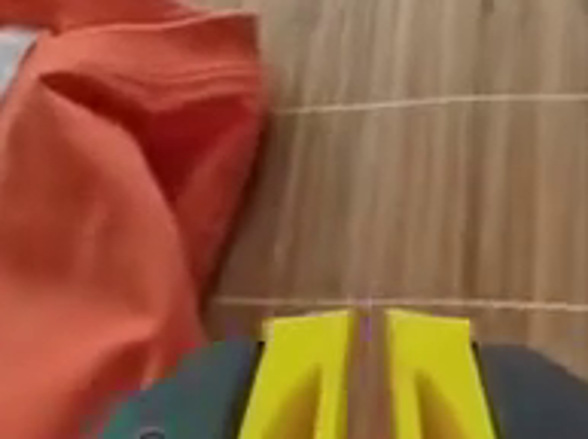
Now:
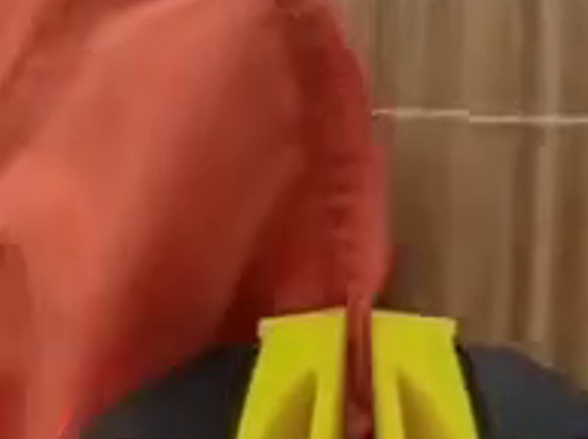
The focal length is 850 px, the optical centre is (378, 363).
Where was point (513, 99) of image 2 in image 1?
[584, 83]
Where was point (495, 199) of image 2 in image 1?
[572, 154]
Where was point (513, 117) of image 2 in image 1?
[585, 96]
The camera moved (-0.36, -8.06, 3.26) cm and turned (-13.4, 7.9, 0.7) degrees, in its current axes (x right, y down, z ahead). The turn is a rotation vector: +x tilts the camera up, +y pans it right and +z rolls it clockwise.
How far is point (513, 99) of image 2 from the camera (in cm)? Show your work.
Same point in image 1: (584, 83)
Lens distortion: too large to triangulate
Estimated depth ≈ 20.0 cm
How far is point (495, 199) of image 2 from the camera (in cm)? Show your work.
Same point in image 1: (572, 154)
Lens distortion: too large to triangulate
Estimated depth ≈ 19.8 cm
